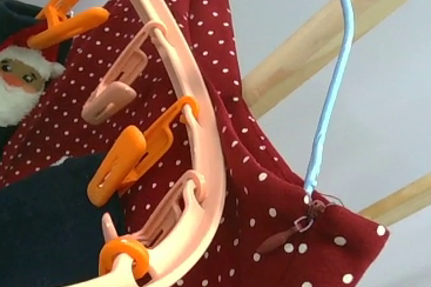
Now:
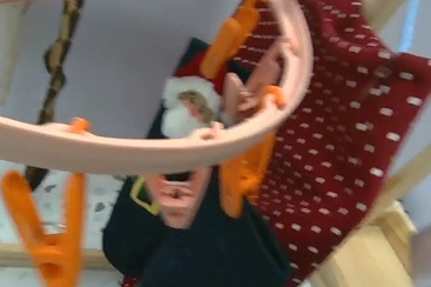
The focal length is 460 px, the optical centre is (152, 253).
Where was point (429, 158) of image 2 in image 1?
hidden
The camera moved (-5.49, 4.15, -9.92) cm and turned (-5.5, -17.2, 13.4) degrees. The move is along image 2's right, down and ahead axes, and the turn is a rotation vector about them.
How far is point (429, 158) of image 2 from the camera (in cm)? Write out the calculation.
Same point in image 1: hidden, so can't triangulate
Depth by eye ≈ 63.8 cm
